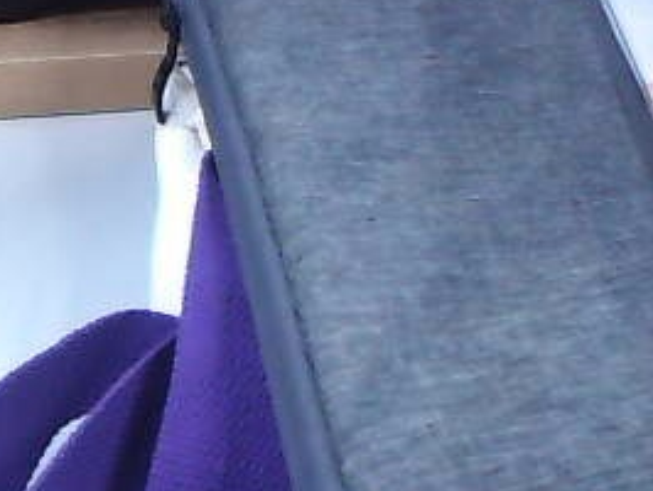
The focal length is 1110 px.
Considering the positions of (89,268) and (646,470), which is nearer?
(646,470)

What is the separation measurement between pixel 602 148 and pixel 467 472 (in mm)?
99

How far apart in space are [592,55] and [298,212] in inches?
3.69

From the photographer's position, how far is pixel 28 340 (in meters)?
0.36

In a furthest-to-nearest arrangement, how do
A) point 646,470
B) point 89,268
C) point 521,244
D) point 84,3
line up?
point 84,3 > point 89,268 > point 521,244 > point 646,470

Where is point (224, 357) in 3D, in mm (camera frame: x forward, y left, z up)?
(229, 21, -23)

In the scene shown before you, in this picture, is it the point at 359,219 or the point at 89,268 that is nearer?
the point at 359,219

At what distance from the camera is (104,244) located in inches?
16.01

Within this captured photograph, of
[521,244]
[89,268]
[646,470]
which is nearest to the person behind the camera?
[646,470]

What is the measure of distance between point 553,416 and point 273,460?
0.203 ft

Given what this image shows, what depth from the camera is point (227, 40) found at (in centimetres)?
28.3

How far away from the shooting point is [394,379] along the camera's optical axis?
196 mm

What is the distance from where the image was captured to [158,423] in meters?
0.24

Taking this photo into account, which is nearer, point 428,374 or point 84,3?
point 428,374

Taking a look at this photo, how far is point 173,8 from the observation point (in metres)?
0.31

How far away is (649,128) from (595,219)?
0.04 metres

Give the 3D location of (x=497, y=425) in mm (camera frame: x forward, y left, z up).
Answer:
(186, -29, -30)

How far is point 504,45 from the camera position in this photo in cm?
28.2

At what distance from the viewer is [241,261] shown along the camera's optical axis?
231 mm

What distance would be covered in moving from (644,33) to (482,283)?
0.10 meters

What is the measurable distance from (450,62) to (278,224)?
0.07m

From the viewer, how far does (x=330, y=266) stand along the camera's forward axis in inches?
8.63

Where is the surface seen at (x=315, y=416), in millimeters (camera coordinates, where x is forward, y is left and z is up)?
(190, 2, -29)
